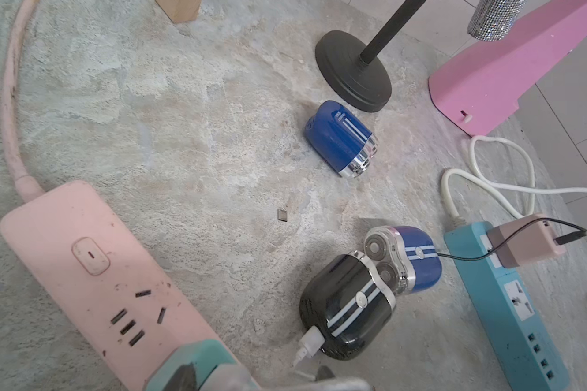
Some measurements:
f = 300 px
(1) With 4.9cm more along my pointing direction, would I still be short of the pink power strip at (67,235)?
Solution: yes
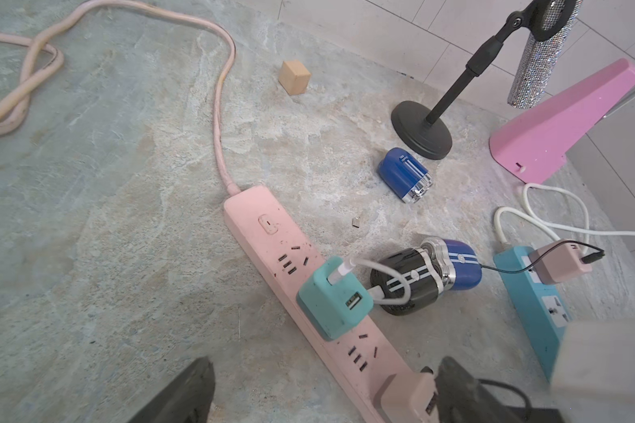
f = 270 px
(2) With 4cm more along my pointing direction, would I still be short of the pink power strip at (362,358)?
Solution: yes
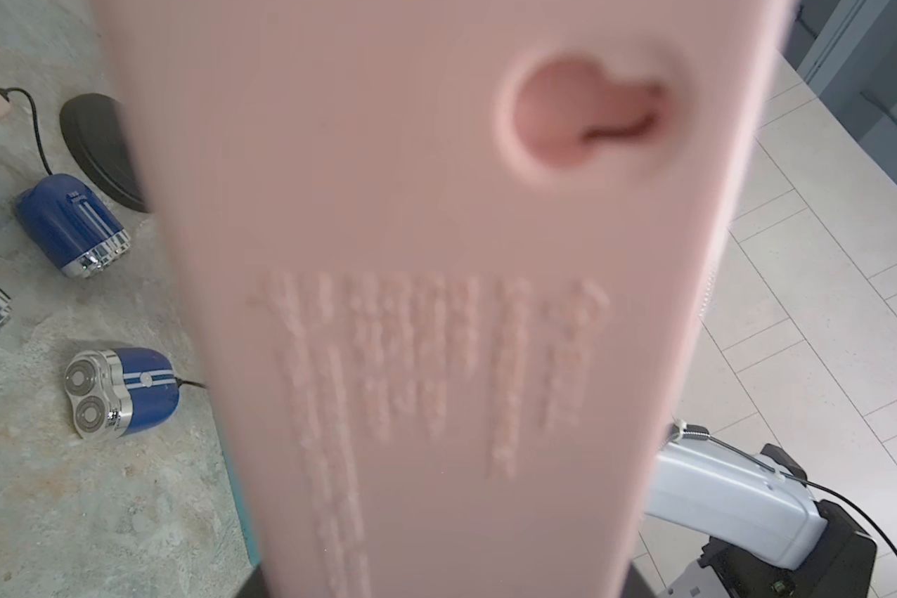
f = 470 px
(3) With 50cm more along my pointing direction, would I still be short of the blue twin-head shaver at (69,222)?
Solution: no
